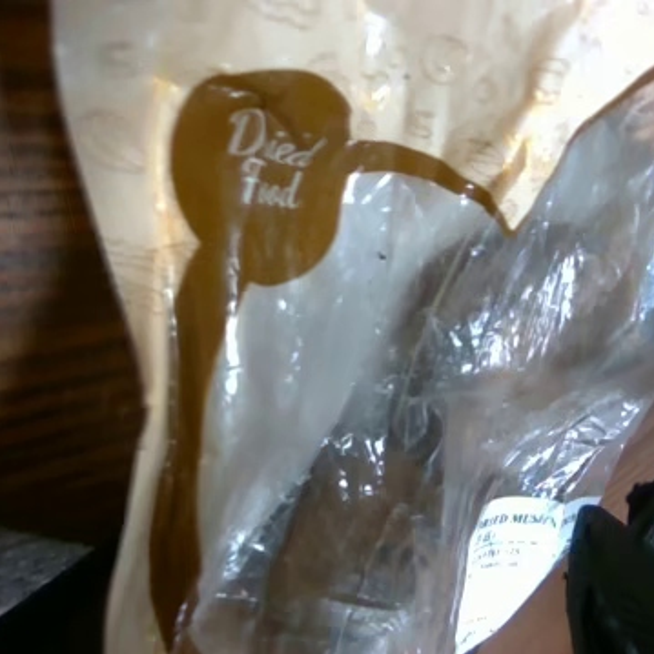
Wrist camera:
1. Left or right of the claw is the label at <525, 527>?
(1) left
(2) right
(2)
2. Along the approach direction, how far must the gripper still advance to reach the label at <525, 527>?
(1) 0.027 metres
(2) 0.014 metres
(2)
